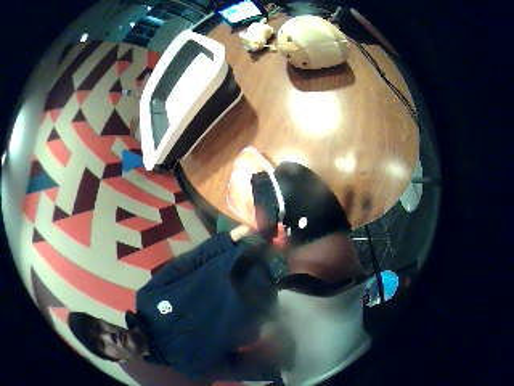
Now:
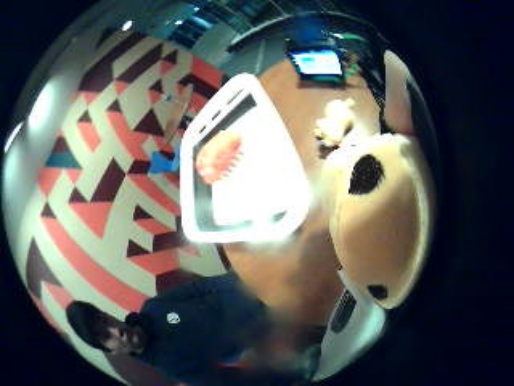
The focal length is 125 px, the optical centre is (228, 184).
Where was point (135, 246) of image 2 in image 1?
[124, 247]
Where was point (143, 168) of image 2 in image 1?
[116, 169]
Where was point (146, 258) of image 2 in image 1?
[138, 255]
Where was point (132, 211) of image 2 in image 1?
[114, 214]
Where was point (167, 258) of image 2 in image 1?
[159, 250]
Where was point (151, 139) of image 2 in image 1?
[119, 139]
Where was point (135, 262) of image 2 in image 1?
[127, 262]
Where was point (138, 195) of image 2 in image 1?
[117, 197]
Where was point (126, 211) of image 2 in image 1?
[108, 215]
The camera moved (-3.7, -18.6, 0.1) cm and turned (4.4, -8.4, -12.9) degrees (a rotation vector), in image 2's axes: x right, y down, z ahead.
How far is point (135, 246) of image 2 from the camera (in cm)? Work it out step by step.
Same point in image 1: (124, 247)
Lens distortion: too large to triangulate
Estimated depth: about 100.1 cm
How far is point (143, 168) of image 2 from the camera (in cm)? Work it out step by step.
Same point in image 1: (116, 169)
Lens distortion: too large to triangulate
Estimated depth: about 184.3 cm
